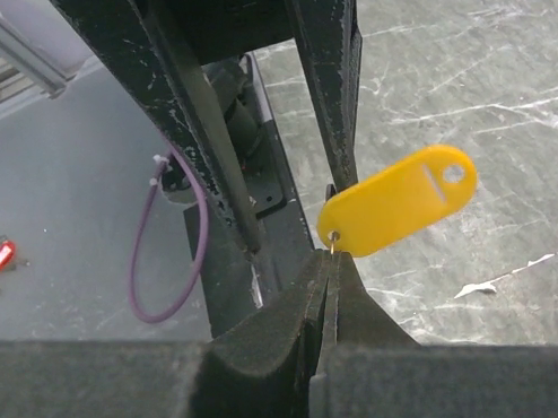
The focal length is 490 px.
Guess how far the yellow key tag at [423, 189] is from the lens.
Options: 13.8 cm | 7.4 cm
13.8 cm
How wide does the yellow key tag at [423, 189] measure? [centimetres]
2.1 cm.
